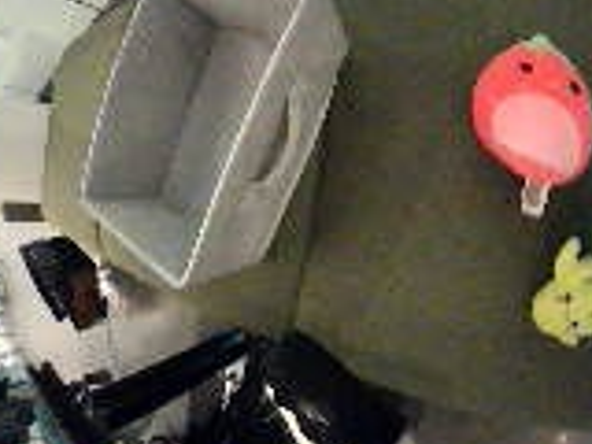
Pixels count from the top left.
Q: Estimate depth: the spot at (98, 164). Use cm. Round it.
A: 33
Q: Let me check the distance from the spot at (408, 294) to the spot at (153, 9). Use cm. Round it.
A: 48
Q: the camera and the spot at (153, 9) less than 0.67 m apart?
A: yep
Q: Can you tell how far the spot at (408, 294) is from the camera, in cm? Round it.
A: 32
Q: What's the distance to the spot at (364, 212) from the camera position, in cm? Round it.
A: 34
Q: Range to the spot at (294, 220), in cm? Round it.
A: 38
